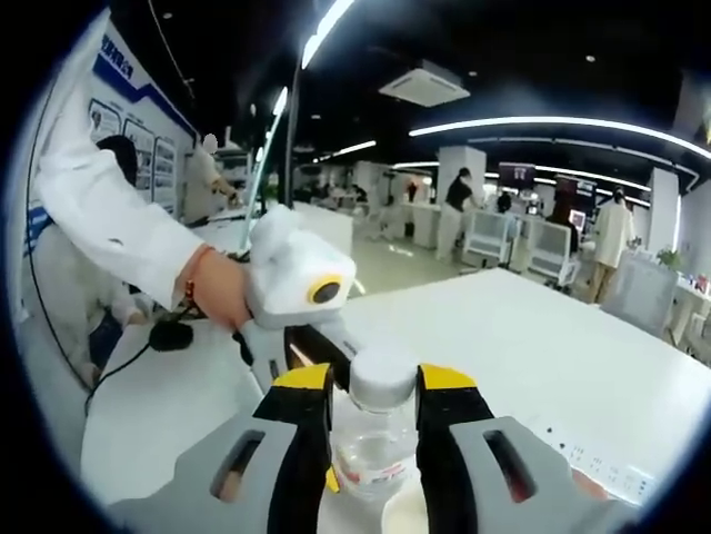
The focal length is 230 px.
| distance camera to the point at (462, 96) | 2.40 m. |
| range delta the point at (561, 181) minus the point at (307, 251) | 1.92 m. |
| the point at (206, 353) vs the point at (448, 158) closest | The point at (206, 353). |
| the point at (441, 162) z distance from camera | 4.92 m. |
